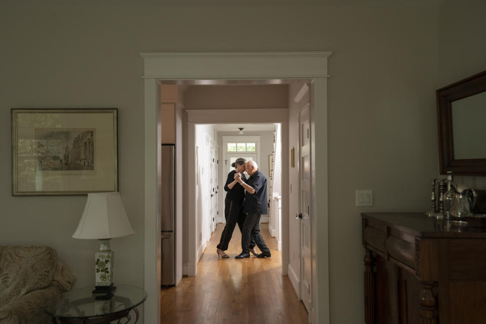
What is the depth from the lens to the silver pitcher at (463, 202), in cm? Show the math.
Edges: (464, 188), (460, 220)
Actual size parallel to the image plane ~ 17.2 cm
Apparent size = sqrt((464 - 460)**2 + (220 - 188)**2) = 32 px
Focal length ~ 360 px
Distance from the camera = focal length * actual size / apparent size = 360 * 17.2 / 32 = 193.5 cm
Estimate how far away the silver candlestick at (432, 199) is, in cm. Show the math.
Edges: (435, 178), (430, 216)
Actual size parallel to the image plane ~ 23.6 cm
Apparent size = sqrt((435 - 430)**2 + (216 - 178)**2) = 38 px
Distance from the camera = focal length * actual size / apparent size = 360 * 23.6 / 38 = 223.6 cm
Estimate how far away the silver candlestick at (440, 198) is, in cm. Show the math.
Edges: (442, 178), (442, 214)
Actual size parallel to the image plane ~ 21.6 cm
Apparent size = 214 - 178 = 36 px
Distance from the camera = focal length * actual size / apparent size = 360 * 21.6 / 36 = 216.0 cm
